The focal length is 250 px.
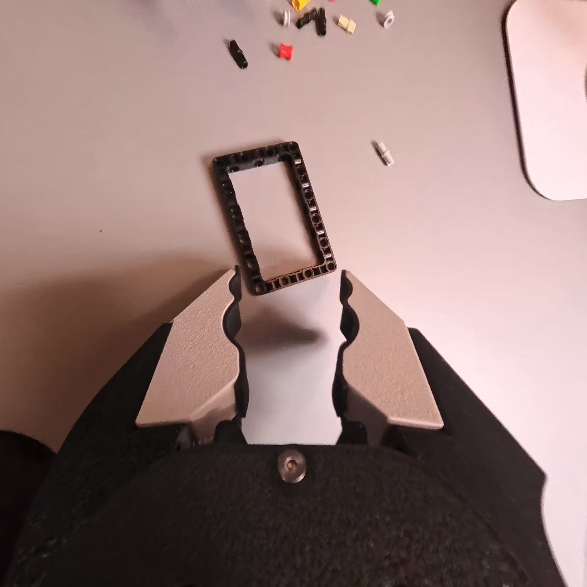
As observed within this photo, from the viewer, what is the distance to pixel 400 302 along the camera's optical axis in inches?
6.93

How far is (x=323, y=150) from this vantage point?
0.557 feet

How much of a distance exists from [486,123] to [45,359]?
0.341 metres

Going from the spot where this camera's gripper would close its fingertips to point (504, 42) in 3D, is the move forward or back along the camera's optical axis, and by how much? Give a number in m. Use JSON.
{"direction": "forward", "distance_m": 0.047}

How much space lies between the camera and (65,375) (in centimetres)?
13.9

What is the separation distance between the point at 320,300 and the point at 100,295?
0.132m

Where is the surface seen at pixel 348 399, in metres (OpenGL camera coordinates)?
(0.016, -0.031, -0.072)

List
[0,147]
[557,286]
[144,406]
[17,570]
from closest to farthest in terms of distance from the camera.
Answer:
[17,570]
[144,406]
[0,147]
[557,286]

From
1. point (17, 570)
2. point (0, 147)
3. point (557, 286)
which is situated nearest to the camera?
point (17, 570)

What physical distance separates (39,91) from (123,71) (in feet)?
0.154

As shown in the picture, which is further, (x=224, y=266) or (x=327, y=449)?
(x=224, y=266)

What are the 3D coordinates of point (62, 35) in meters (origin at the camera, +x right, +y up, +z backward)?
(-0.134, 0.150, -0.143)

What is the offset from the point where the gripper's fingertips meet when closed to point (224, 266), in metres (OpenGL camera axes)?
(-0.044, 0.003, -0.003)

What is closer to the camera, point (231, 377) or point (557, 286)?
point (231, 377)

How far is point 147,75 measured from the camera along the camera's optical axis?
15.1cm

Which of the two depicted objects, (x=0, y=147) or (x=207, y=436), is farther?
(x=0, y=147)

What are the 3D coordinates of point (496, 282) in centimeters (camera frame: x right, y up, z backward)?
(15.8, 0.9, -19.1)

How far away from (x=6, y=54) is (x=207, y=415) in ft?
0.750

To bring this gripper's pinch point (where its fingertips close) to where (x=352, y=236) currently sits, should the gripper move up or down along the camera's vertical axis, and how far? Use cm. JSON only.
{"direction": "up", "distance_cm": 2.5}

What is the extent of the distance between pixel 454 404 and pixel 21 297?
20.7 centimetres

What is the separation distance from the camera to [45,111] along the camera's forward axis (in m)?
0.141

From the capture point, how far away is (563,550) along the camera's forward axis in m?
0.193

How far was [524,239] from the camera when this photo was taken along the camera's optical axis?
196mm

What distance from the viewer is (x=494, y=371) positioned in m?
0.188

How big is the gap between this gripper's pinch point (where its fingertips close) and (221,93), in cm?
12.4

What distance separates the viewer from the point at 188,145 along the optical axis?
154mm

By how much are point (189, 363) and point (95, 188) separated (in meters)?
0.137
